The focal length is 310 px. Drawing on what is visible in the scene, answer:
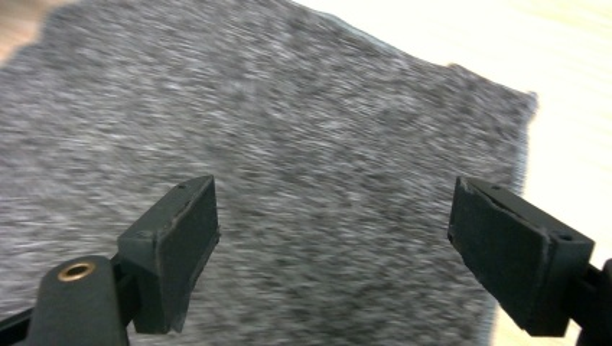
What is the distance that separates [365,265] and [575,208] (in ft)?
0.345

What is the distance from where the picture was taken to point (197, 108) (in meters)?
0.170

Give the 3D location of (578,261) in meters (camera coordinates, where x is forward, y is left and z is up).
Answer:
(0.062, -0.054, -0.018)

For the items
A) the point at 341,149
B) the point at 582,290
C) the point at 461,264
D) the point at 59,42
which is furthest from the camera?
the point at 59,42

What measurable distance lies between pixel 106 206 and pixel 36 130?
0.210ft

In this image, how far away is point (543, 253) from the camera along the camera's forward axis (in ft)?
0.207

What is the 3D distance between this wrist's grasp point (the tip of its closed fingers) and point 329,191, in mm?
37

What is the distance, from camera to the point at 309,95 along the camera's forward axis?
0.573 feet

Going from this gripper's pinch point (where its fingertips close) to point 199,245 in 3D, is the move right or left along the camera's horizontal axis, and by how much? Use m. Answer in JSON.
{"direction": "left", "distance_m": 0.037}

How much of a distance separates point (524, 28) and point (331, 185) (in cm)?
17.2

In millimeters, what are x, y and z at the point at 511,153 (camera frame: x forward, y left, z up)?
(160, -106, 10)

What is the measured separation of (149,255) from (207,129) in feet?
0.362

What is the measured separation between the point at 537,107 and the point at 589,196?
5.4 centimetres

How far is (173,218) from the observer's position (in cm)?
7.1

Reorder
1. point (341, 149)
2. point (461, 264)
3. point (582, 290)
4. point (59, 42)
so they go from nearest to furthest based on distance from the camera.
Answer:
1. point (582, 290)
2. point (461, 264)
3. point (341, 149)
4. point (59, 42)

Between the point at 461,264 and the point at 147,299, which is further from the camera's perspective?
the point at 461,264

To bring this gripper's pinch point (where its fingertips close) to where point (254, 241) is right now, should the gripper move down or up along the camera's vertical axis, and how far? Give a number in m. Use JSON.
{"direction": "down", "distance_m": 0.024}

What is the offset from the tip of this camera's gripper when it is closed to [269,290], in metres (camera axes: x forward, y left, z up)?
(0.017, 0.024, -0.042)

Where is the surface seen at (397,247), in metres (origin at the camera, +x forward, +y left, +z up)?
(0.138, -0.041, -0.033)

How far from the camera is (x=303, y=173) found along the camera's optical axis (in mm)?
153

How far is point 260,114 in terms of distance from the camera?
0.553ft

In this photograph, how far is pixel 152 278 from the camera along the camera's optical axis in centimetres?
6.4

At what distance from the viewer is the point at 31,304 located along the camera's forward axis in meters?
0.116

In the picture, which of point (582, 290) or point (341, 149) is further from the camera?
point (341, 149)

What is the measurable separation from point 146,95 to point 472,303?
0.190 m

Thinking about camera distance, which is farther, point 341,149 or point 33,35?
point 33,35

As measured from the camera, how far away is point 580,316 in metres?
0.061
